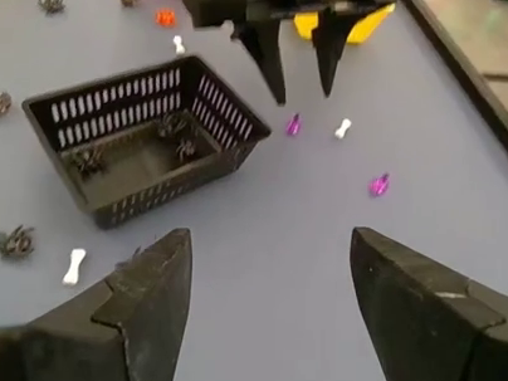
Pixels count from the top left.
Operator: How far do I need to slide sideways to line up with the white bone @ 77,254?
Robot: Just about 11.7 cm to the left.
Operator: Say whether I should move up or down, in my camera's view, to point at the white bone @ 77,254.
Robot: Head down to aim at the white bone @ 77,254.
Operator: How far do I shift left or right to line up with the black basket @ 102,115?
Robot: Roughly 11.6 cm to the left for the black basket.
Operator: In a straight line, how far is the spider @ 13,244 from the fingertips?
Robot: roughly 23.5 cm
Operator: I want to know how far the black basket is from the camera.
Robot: Maybe 33.6 cm.
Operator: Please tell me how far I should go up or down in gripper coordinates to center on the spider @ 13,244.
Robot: The gripper's vertical error to the spider @ 13,244, expressed in its own frame, is 8.3 cm down.
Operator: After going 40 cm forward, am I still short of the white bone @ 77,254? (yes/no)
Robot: No.
